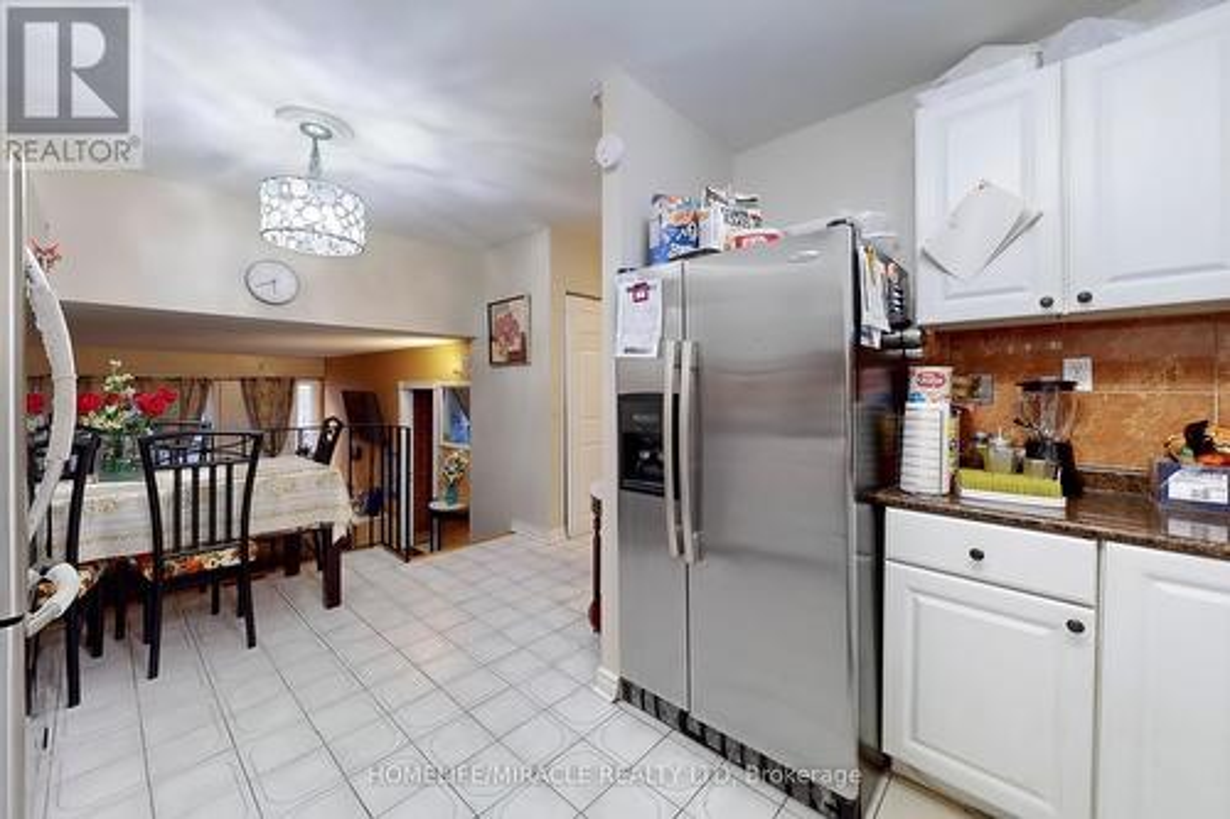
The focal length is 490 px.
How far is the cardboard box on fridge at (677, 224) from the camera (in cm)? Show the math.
Edge pixels: (666, 194), (666, 262)
Actual size ≈ 24.8 cm
Size in pixels = 262 - 194 = 68 px
Distance = focal length * actual size / size in pixels = 490 * 24.8 / 68 = 178.7 cm
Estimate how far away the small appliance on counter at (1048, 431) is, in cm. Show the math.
Edge pixels: (1059, 377), (1068, 500)
Actual size ≈ 39.5 cm
Size in pixels = sqrt((1068 - 1059)^2 + (500 - 377)^2) = 123 px
Distance = focal length * actual size / size in pixels = 490 * 39.5 / 123 = 157.4 cm
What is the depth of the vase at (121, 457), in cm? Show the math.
Edge pixels: (118, 433), (118, 481)
Actual size ≈ 24.8 cm
Size in pixels = 481 - 433 = 48 px
Distance = focal length * actual size / size in pixels = 490 * 24.8 / 48 = 253.2 cm
